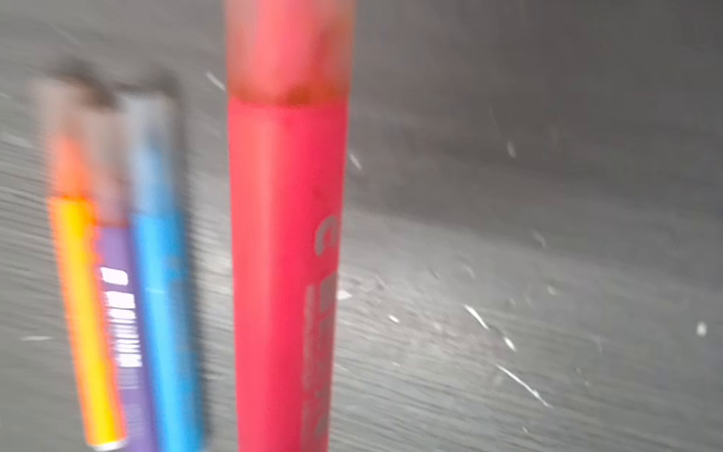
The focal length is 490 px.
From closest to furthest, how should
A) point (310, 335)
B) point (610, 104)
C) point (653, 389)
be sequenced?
point (310, 335)
point (610, 104)
point (653, 389)

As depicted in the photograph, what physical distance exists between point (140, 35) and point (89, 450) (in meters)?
0.166

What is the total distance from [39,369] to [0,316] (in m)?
0.027

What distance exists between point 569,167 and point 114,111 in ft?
0.452

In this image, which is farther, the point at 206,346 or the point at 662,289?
the point at 206,346

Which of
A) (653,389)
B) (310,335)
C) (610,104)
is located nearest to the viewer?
(310,335)

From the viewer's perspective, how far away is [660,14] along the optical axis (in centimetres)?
13.7

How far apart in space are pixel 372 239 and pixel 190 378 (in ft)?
0.273

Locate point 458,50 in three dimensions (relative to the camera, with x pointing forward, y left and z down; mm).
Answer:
(143, -26, -46)

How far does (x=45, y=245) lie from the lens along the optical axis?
171 mm

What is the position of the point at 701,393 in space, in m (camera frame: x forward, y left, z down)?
(0.165, -0.100, 0.047)

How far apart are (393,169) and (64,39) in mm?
116

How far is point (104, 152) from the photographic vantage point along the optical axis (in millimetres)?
146

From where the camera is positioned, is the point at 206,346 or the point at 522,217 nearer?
the point at 522,217

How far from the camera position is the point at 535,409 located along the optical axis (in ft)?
0.564

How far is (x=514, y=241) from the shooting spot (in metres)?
0.157

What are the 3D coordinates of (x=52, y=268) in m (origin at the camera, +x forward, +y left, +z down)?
(0.174, 0.122, 0.016)

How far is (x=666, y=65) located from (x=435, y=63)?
58mm

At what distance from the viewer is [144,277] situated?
157mm

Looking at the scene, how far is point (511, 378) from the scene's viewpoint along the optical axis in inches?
6.68

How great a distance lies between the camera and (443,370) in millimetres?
171

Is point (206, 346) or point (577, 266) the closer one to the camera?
point (577, 266)

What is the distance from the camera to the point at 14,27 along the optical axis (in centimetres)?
14.9
